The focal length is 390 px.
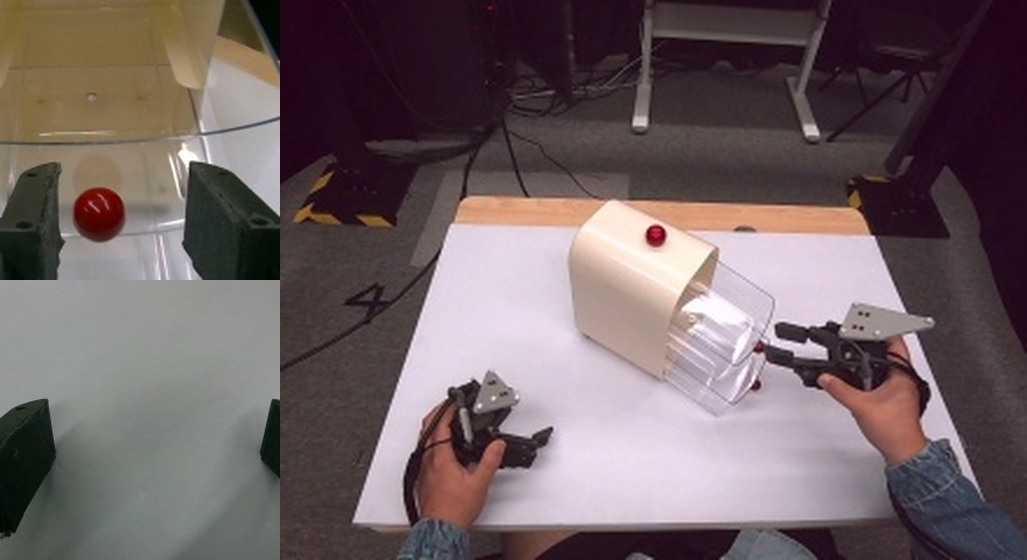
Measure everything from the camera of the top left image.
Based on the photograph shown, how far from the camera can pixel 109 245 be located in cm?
25.6

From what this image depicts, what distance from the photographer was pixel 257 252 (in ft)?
0.240

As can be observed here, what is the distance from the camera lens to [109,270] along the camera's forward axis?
0.240 meters

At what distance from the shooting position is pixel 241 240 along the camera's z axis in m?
0.073

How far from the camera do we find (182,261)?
0.248 m

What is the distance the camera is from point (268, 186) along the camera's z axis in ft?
1.026

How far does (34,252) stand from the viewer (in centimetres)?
7.0
